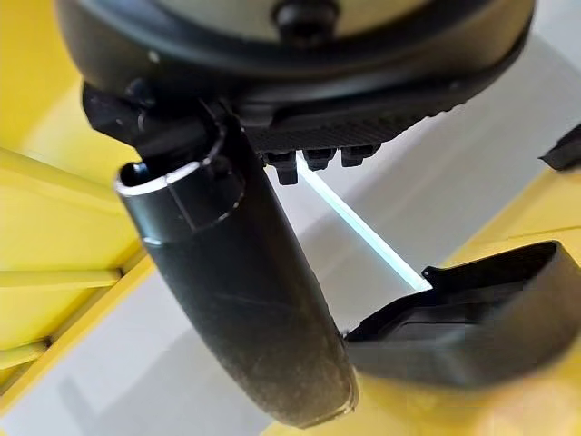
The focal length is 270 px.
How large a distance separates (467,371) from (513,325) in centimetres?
3.4

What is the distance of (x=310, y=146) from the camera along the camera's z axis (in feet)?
0.27

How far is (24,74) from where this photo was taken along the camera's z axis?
188mm

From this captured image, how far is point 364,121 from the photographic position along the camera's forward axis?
0.06 m

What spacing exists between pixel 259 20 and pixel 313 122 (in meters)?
0.03

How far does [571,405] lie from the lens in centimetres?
12.2

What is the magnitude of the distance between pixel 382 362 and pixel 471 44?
0.721 feet

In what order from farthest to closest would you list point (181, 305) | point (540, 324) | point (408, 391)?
point (408, 391)
point (540, 324)
point (181, 305)

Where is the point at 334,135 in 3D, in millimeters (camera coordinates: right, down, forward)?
(12, -24, 74)

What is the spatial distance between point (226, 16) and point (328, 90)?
0.069 feet

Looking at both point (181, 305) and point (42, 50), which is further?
point (42, 50)

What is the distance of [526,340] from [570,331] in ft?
0.07

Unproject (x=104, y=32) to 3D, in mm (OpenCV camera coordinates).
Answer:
(-28, -29, 41)

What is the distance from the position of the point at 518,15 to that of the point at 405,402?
0.23 m

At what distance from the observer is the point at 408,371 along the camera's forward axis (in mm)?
186

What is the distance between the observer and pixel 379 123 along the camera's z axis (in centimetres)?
6.5

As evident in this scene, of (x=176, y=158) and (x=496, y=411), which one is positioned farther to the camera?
(x=496, y=411)

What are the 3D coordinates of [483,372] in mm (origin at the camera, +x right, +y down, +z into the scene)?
(100, 76, 141)

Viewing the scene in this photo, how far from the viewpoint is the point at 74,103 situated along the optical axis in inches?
8.88

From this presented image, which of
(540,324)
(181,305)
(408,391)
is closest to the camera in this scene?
(181,305)

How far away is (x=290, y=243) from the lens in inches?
2.64

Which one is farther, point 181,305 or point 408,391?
point 408,391

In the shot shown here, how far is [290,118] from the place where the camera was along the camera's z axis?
0.06 m
